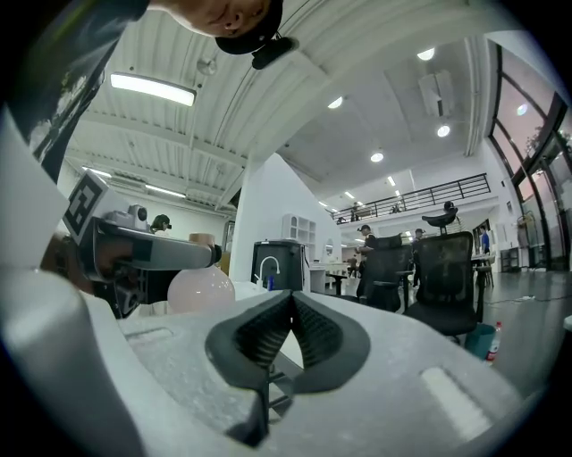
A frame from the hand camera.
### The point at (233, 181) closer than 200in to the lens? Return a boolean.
True

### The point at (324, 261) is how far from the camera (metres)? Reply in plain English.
Looking through the camera, the point at (324, 261) is about 3.99m away.

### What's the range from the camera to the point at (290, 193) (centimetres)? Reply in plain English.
From the lens, the point at (290, 193) is about 360cm away.

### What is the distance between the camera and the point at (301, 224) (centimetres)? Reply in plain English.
The camera sees the point at (301, 224) at a depth of 340cm.

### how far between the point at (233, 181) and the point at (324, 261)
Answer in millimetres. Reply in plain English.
Measured in 3D, the distance from the point at (233, 181) to the point at (324, 261) is 3317mm.

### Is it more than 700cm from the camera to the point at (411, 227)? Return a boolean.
False

